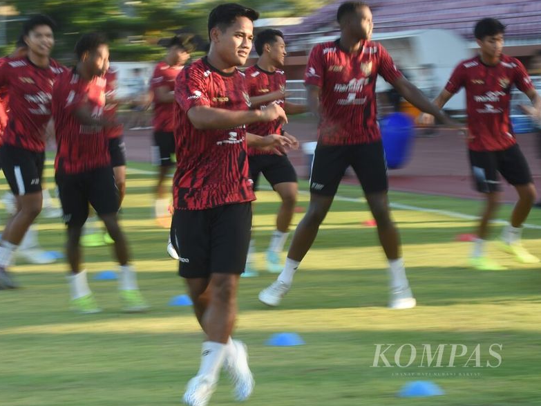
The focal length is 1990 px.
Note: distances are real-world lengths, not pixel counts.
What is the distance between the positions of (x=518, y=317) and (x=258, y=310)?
2.13m

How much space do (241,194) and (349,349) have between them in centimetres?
240

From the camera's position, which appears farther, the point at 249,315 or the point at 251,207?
the point at 249,315

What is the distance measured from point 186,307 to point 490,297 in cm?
233

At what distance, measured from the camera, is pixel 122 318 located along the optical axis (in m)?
14.7

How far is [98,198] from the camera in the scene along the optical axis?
14.7 meters

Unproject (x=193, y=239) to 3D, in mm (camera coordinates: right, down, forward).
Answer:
(-399, 189, 10271)

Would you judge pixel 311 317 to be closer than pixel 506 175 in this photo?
Yes

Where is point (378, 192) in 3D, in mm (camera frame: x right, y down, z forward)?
(791, -76, 14543)

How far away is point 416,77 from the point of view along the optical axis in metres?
55.7

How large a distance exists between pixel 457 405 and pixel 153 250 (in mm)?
11456

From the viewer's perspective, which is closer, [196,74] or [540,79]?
[196,74]

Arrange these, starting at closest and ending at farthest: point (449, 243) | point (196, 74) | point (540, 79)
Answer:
point (196, 74)
point (449, 243)
point (540, 79)

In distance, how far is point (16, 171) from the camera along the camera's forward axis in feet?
54.8

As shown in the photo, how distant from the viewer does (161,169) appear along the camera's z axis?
23.4 metres

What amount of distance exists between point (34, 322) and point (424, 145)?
31.9 meters

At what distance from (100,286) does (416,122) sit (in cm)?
318

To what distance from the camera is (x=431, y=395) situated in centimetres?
1033

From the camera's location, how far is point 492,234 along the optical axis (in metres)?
21.6

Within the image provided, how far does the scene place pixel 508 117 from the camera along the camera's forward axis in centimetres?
1728

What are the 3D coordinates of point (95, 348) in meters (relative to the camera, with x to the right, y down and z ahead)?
(-1.13, 0.94, 12.83)

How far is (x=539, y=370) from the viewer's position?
11114 mm

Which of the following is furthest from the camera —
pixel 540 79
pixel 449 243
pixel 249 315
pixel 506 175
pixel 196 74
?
pixel 540 79
